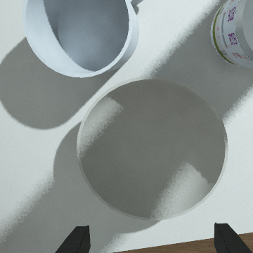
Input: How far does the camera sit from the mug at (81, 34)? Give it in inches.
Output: 12.4
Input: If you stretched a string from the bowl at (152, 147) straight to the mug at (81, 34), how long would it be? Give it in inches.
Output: 5.9
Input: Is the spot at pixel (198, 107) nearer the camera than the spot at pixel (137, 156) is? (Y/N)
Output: Y.
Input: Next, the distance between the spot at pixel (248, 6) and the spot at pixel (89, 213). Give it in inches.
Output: 11.6
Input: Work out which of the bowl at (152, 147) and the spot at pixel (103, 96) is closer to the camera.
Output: spot at pixel (103, 96)
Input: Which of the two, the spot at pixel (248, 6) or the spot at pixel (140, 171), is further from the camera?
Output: spot at pixel (140, 171)
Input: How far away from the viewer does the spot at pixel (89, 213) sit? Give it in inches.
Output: 14.6
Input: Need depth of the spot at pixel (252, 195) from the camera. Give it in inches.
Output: 13.4
